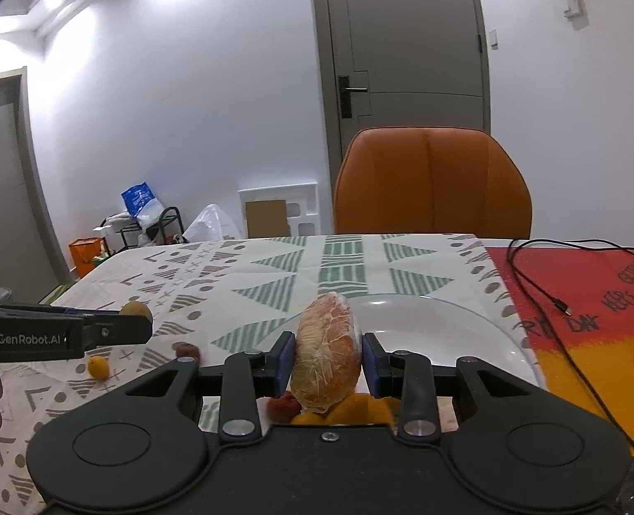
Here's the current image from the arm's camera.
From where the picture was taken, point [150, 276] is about 44 cm away.
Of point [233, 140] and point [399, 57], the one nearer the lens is point [399, 57].
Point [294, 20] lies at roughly 129 cm from the camera.
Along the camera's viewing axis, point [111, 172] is 183 cm out.
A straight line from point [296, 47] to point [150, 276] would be 147 cm long.
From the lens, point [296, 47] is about 136 cm away.
